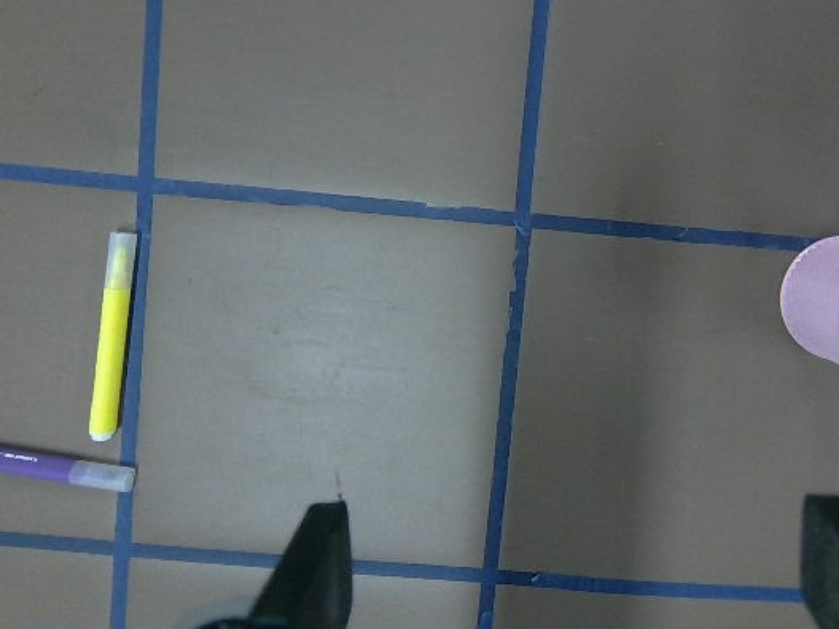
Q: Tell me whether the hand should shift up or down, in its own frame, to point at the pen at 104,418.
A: Move the gripper down.
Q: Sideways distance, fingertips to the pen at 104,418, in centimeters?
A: Roughly 27.2 centimeters left.
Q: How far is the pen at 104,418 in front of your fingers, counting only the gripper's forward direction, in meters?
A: 0.298 meters along the approach axis.
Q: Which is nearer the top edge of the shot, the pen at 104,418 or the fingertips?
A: The pen at 104,418 is nearer the top of the shot than the fingertips.
